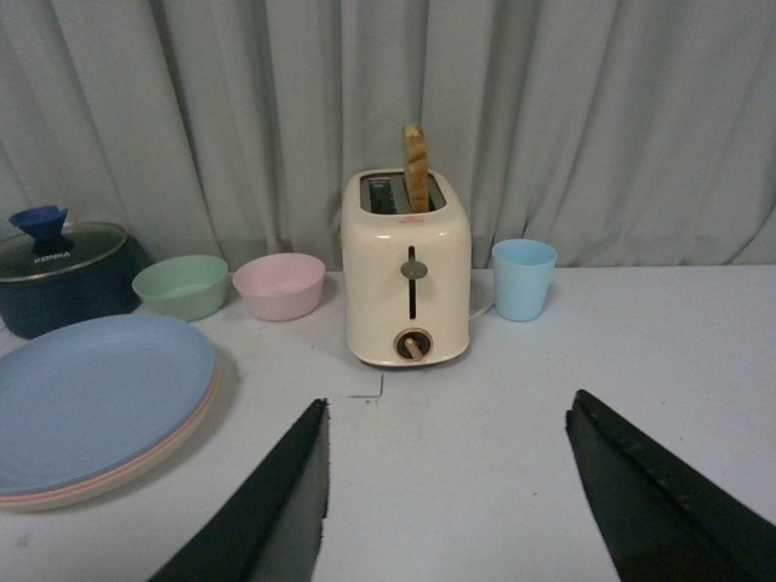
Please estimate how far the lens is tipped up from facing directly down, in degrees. Approximately 61 deg.
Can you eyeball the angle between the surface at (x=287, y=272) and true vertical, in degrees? Approximately 26 deg.
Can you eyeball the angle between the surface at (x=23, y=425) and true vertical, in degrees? Approximately 86 deg.
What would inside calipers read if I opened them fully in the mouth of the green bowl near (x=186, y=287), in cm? Approximately 11.2 cm.
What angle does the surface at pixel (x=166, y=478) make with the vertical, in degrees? Approximately 90 deg.
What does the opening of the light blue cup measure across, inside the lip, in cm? Approximately 6.8 cm.
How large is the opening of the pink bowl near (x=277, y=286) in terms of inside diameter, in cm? Approximately 11.3 cm.
